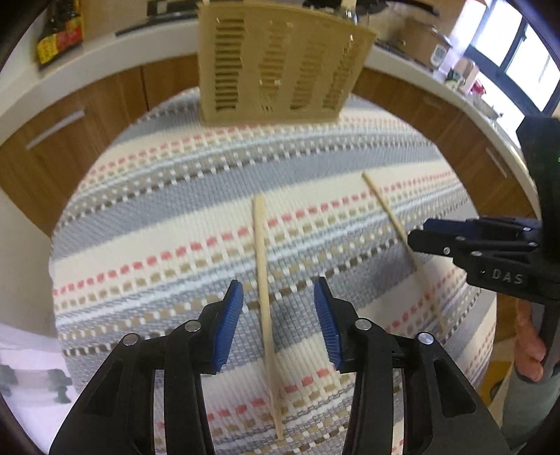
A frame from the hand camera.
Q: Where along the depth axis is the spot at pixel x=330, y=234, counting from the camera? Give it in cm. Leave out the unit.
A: 18.5
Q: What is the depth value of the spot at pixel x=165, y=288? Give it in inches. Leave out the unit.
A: 5.5
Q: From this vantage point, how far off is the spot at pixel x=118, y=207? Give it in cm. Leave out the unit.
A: 15.8
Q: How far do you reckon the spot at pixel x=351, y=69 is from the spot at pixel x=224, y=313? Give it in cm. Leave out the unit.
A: 27.1
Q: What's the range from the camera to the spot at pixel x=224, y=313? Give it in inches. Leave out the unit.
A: 3.5
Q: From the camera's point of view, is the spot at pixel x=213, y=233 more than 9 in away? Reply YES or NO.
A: NO
